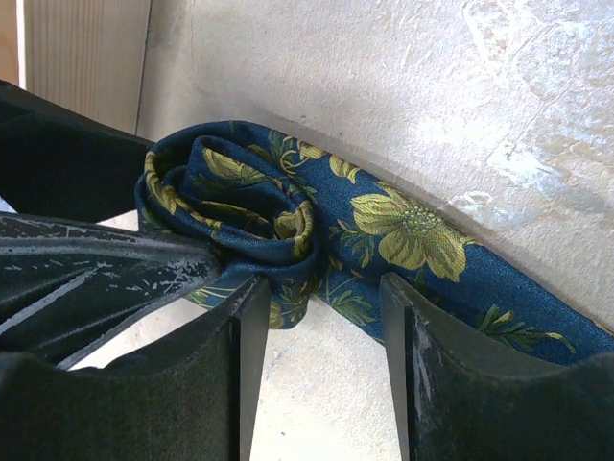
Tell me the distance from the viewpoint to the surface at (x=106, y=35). around 199 millimeters
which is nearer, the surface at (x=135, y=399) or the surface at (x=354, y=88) the surface at (x=135, y=399)
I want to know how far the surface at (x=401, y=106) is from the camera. around 136 millimeters
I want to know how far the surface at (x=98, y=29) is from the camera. around 195 millimeters
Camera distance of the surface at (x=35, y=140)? around 155 millimeters
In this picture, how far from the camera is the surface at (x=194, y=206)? around 154 millimeters
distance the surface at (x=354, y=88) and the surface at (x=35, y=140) around 117 millimeters
